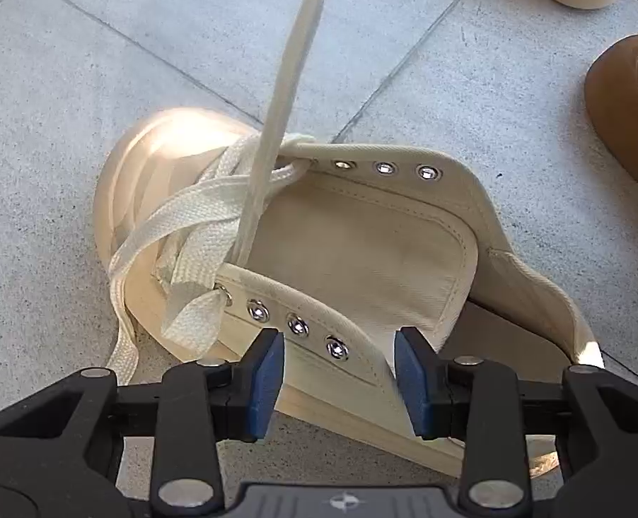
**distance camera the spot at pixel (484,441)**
8.2 cm

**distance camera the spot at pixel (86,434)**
8.2 cm

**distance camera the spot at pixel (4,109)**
29.2 cm

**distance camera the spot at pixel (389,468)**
23.9 cm

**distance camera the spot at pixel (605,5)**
33.2 cm

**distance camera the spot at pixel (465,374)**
11.4 cm

